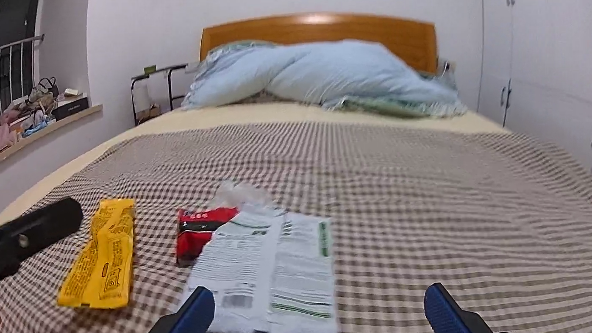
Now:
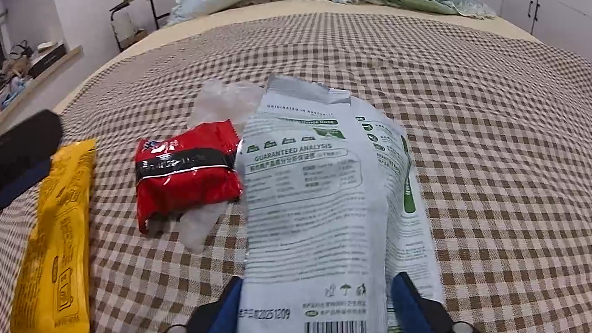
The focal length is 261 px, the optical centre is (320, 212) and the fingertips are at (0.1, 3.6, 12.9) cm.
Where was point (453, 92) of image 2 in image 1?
[390, 192]
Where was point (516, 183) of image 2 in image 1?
[420, 248]
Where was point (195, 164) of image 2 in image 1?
[215, 229]
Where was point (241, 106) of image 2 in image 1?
[243, 199]
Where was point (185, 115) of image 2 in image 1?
[204, 199]
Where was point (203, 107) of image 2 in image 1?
[219, 197]
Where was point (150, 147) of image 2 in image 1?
[187, 214]
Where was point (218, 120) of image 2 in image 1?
[229, 207]
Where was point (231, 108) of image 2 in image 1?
[237, 200]
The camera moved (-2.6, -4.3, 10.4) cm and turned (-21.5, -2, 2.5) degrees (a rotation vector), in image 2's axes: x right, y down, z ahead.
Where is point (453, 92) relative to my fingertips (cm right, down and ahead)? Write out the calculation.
In image 1: (390, 192)
Lens distortion: too large to triangulate
Estimated depth ≈ 21.8 cm
Right of the camera ≈ 13.3 cm
Down from the camera ≈ -12.0 cm
Offset = (right, down, depth) − fingertips = (13.3, -12.0, 21.8) − (0.1, 3.6, 12.9) = (13.2, -15.6, 8.9) cm
Between the fingers? no
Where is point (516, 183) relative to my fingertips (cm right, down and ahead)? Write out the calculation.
In image 1: (420, 248)
Lens distortion: too large to triangulate
Estimated depth ≈ 14.6 cm
Right of the camera ≈ 13.9 cm
Down from the camera ≈ -2.1 cm
Offset = (right, down, depth) − fingertips = (13.9, -2.1, 14.6) − (0.1, 3.6, 12.9) = (13.8, -5.7, 1.7) cm
Between the fingers? no
